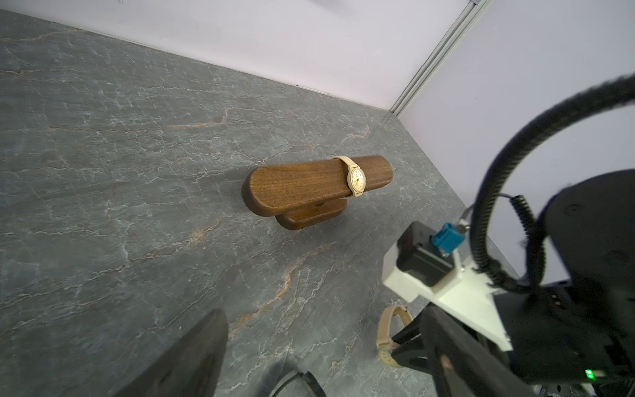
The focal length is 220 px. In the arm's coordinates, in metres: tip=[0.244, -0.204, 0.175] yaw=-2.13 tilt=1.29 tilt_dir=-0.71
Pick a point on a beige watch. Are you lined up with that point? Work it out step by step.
Beige watch: at (356, 178)
Going straight down, the gripper lands at: (236, 377)
Gap right in the image ≈ 0.087 m
Gap up in the image ≈ 0.195 m
Image right, in the arm's axes = (cos(yaw), sin(yaw)) = (cos(-2.13), sin(-2.13)) = (-0.531, -0.848)
Image up, in the arm's axes = (-sin(yaw), cos(yaw)) = (0.848, -0.531)
Move = gap right × image right + gap up × image up = 0.087 × (-0.531, -0.848) + 0.195 × (0.848, -0.531) = (0.119, -0.177) m
Target = tip + move = (0.244, -0.204) + (0.119, -0.177) = (0.363, -0.381) m
Length of the move = √(0.119² + (-0.177)²) = 0.213 m
Lined up (within 0.02 m)? 0.213 ≥ 0.02, so no
